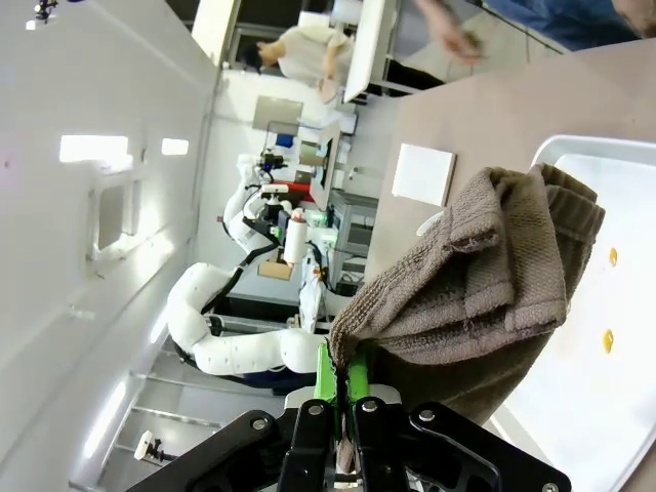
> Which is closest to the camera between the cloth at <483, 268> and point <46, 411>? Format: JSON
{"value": "cloth at <483, 268>"}
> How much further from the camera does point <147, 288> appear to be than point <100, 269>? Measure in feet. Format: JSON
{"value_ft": 3.9}
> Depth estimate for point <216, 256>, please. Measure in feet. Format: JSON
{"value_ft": 19.4}
